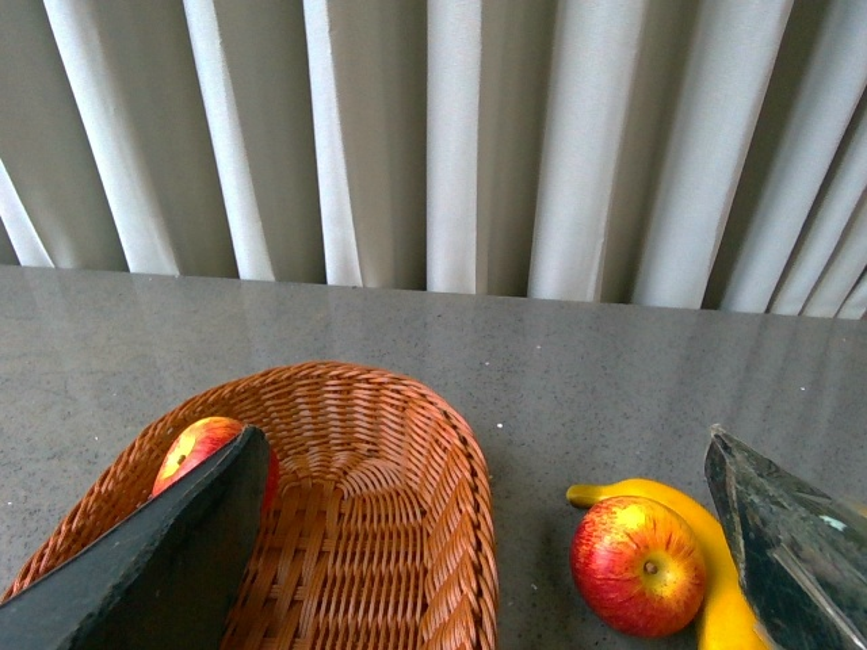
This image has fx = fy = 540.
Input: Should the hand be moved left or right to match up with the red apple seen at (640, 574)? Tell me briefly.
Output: Hmm, right.
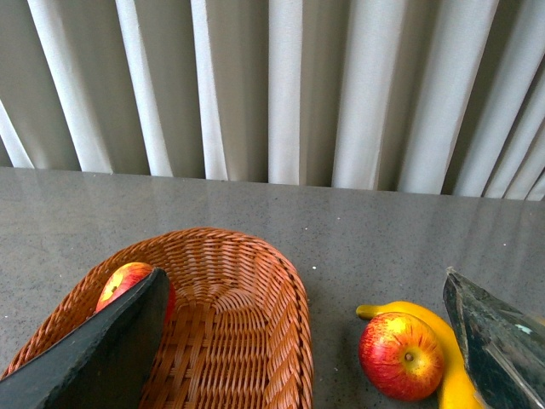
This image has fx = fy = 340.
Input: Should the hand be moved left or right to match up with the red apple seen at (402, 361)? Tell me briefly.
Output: Hmm, right.
